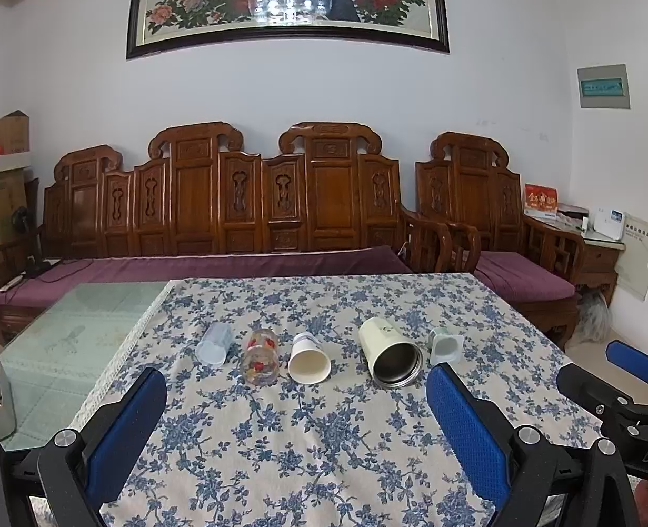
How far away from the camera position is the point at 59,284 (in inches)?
44.46

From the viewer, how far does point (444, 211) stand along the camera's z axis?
168.0cm

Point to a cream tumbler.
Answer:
[390,351]

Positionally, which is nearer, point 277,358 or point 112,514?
point 112,514

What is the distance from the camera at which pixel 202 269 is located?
1354 mm

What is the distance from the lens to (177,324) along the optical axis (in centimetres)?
69.5

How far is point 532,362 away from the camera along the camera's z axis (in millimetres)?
566

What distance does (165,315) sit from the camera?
73.3 cm

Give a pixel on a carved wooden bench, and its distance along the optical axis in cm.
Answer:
[245, 214], 158.9 cm

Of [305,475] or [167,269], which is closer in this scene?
[305,475]

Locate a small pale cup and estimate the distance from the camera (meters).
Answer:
[446,346], 0.580 meters

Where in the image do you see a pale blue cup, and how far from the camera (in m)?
[213, 345], 0.551 m

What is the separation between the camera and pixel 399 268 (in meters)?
1.40

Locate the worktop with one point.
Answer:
(87, 330)

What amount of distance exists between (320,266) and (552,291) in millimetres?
1067

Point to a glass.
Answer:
(260,357)

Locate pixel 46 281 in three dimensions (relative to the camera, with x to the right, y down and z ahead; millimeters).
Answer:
(-1341, 74, 1140)

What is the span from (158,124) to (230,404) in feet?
5.26

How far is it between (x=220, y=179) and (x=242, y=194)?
140mm

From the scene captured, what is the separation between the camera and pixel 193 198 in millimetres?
1553

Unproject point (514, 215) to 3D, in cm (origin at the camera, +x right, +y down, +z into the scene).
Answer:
(114.5, -29.8, 169.0)

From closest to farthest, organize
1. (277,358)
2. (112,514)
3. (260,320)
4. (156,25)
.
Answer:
(112,514), (277,358), (260,320), (156,25)

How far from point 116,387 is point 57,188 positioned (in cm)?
172.7
